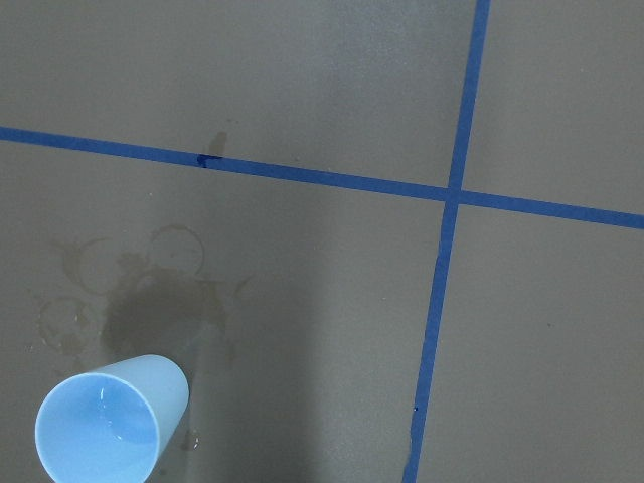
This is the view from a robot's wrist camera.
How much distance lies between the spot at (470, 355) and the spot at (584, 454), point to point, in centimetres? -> 11.3 cm
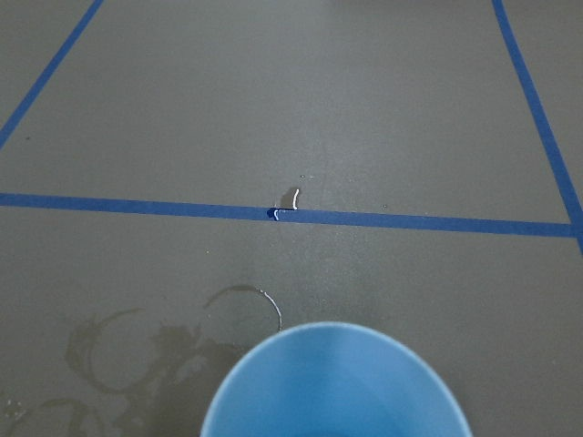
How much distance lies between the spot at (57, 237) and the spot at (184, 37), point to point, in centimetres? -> 21.9 cm
